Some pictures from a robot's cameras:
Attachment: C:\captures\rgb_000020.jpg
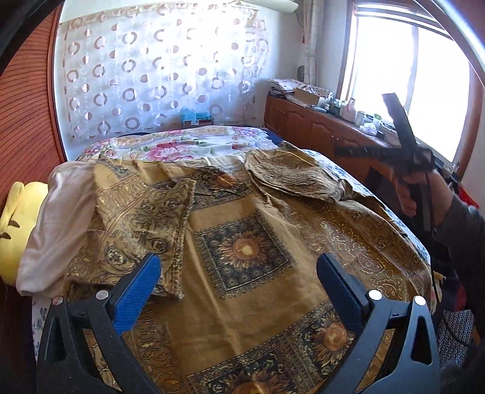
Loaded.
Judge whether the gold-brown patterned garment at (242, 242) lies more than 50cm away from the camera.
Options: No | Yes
No
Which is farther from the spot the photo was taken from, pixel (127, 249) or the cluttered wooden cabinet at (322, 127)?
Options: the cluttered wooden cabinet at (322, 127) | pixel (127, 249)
the cluttered wooden cabinet at (322, 127)
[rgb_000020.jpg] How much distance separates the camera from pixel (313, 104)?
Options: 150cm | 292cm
150cm
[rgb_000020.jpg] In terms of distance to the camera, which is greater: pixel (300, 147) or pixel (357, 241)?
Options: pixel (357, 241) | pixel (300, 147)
pixel (300, 147)
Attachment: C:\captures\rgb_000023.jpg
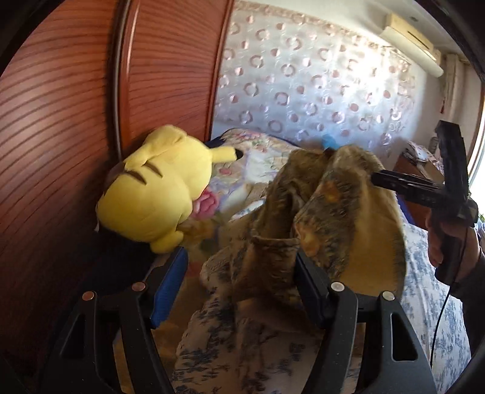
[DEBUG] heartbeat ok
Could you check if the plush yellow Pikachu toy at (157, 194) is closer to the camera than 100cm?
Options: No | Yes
Yes
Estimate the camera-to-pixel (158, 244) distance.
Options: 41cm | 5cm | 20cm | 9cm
41cm
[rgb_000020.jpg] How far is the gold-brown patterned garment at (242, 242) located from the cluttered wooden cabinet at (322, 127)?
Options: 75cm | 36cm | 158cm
158cm
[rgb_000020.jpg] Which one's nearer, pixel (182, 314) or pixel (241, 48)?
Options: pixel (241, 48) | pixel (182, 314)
pixel (182, 314)
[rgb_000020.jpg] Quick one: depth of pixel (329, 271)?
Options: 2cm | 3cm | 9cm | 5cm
9cm
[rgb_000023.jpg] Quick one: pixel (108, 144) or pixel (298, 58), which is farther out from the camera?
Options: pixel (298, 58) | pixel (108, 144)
pixel (298, 58)
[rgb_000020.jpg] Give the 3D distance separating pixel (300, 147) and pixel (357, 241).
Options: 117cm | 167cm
167cm
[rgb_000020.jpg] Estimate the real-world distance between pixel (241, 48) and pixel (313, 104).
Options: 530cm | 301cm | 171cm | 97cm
97cm
